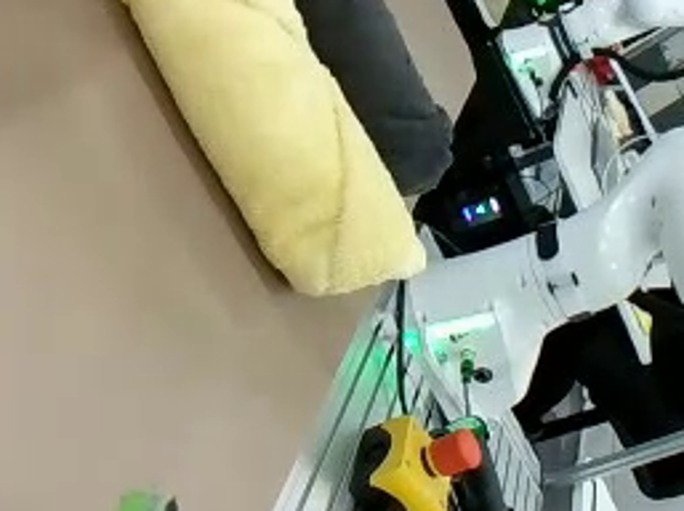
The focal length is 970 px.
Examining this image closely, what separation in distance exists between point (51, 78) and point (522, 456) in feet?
3.173

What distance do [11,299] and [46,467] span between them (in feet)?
0.206

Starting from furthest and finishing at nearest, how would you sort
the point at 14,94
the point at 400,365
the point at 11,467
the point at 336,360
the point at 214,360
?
the point at 400,365 → the point at 336,360 → the point at 214,360 → the point at 14,94 → the point at 11,467

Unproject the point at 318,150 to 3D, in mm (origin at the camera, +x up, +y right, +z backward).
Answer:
(53, -13, -488)

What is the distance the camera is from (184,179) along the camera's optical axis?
48.2 cm

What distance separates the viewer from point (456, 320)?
104.5cm

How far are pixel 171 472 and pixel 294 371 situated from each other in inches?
5.06

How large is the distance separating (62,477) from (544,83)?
204.5 cm

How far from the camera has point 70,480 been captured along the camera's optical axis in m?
0.339

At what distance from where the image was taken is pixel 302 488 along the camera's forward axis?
0.754 meters

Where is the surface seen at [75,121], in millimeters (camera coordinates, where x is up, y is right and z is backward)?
(59, -119, -416)

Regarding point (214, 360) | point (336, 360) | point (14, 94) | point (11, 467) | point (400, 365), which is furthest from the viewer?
point (400, 365)

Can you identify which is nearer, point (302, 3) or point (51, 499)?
point (51, 499)

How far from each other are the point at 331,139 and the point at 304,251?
0.196 ft

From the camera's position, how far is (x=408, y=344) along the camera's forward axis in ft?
3.355

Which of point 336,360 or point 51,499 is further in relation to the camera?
point 336,360

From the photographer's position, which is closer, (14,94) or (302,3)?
(14,94)

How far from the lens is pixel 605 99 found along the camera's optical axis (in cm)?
279.8

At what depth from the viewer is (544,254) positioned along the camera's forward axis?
1.022 metres

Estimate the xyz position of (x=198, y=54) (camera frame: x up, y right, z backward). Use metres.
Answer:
(0.099, -0.072, -0.470)

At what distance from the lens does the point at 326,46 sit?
2.051 feet

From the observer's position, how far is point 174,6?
1.513 ft

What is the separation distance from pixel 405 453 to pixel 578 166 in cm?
165.0
